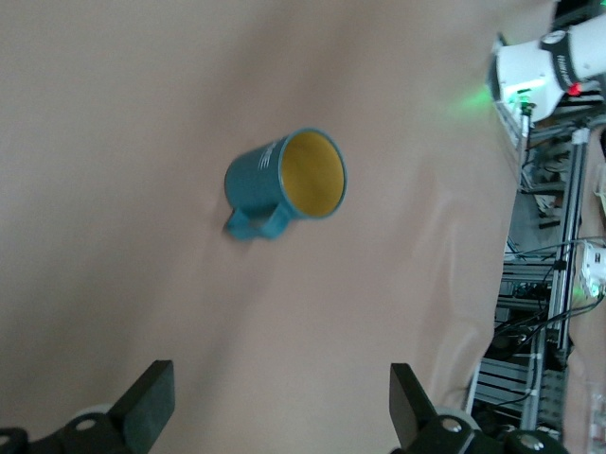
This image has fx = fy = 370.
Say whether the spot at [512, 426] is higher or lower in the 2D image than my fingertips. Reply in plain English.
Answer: In the 2D image, the spot at [512, 426] appears lower than the fingertips.
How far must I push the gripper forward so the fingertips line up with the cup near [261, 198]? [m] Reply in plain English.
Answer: To be level with the cup near [261, 198], the gripper must still advance 0.165 m.
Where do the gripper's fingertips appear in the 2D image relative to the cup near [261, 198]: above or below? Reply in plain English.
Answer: The gripper's fingertips appear below the cup near [261, 198] in the 2D image.
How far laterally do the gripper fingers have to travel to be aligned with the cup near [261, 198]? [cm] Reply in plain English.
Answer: I need to move sideways to line up with the cup near [261, 198], and the move is 2.8 cm left.
